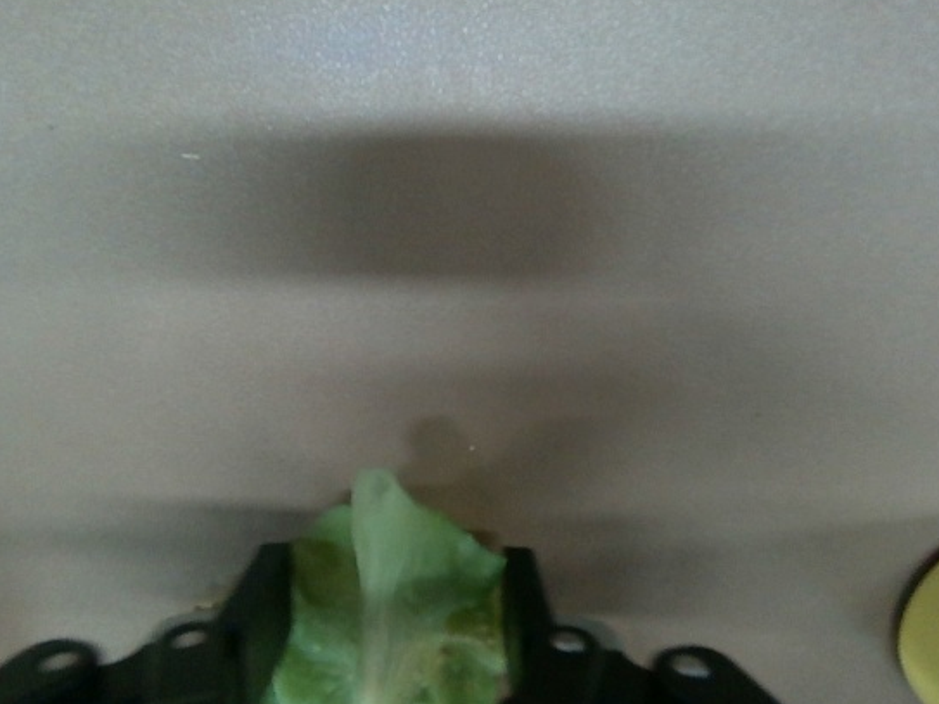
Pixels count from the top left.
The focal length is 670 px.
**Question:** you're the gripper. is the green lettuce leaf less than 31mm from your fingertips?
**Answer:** yes

